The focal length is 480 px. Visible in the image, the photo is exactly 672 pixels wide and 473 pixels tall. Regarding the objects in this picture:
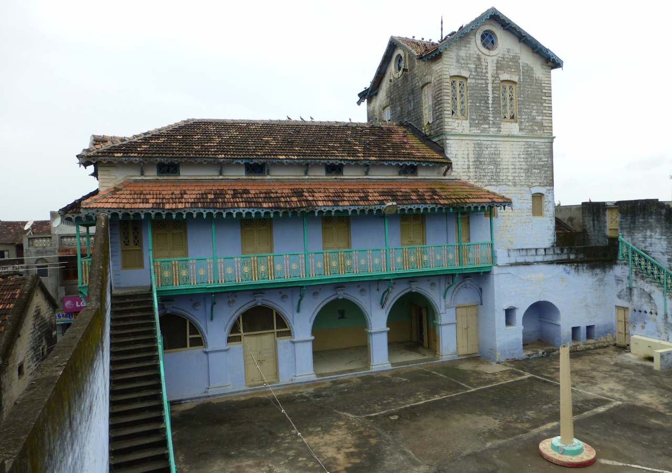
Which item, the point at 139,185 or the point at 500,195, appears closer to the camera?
the point at 139,185

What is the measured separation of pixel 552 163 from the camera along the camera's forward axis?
20.6 m

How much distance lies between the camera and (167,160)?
14859mm

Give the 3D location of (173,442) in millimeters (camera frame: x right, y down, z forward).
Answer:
(-4055, 5143, 11953)

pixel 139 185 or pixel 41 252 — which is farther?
pixel 41 252

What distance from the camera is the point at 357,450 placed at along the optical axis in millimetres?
11359

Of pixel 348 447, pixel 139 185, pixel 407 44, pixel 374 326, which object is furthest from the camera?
pixel 407 44

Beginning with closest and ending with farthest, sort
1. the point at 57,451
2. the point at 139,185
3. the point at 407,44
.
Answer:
the point at 57,451 → the point at 139,185 → the point at 407,44

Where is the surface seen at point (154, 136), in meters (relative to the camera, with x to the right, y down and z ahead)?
(-6.04, -3.33, 15.96)

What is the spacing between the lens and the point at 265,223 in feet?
52.0

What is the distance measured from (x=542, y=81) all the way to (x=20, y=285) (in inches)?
839

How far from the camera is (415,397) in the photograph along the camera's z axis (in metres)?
14.5

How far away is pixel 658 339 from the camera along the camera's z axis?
17656 millimetres

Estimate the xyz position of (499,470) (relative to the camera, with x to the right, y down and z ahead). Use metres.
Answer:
(3.53, 5.04, 10.35)

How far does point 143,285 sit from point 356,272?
6.60 metres

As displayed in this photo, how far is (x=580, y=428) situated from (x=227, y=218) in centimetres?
1138

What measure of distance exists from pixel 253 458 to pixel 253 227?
23.5ft

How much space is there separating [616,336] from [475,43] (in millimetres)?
13151

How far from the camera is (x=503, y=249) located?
1914cm

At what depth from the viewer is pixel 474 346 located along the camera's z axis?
18.7m

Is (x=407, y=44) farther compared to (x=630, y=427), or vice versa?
(x=407, y=44)

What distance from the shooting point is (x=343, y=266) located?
15.6 metres

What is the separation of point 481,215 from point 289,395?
32.2ft
